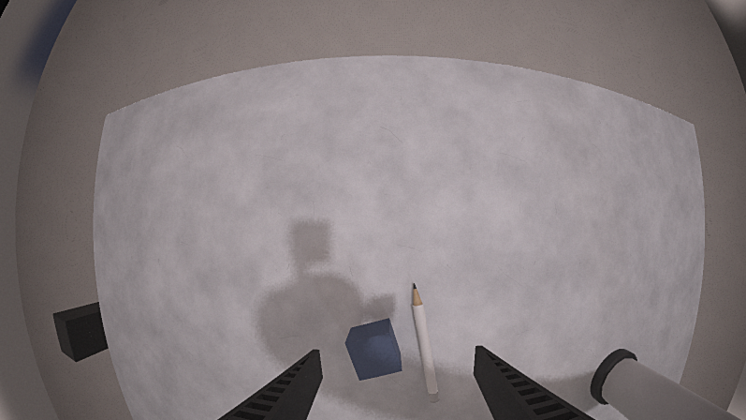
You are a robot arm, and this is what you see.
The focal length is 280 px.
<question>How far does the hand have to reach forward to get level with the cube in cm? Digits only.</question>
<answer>11.8</answer>
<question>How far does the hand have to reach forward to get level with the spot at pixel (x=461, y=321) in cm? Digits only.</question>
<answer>16.4</answer>
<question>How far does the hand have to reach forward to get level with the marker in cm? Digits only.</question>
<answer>15.1</answer>
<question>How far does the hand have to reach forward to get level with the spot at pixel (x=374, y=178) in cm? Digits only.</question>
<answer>16.5</answer>
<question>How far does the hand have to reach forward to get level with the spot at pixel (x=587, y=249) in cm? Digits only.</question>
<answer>16.8</answer>
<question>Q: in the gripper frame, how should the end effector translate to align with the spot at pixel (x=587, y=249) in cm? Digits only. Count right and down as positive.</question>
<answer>(24.0, -3.4)</answer>
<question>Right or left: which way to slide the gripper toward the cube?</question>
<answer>left</answer>
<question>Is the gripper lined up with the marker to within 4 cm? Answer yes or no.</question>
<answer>no</answer>
